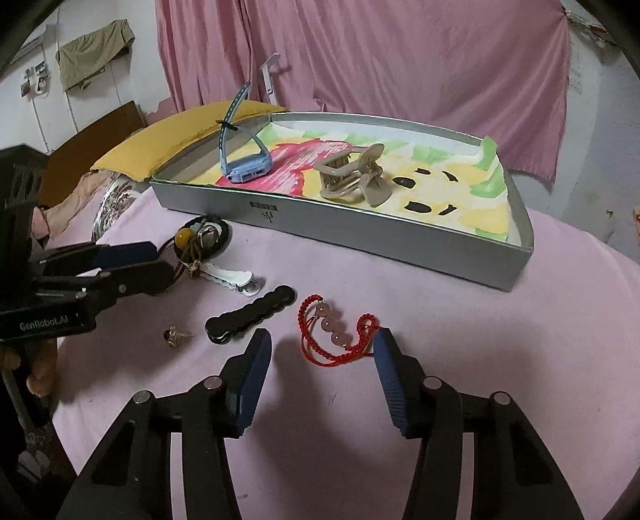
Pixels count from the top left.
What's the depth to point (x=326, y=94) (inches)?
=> 44.7
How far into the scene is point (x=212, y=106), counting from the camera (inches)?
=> 27.5
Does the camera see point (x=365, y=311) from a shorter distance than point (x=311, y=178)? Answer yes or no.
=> Yes.
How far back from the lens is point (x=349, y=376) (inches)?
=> 4.5
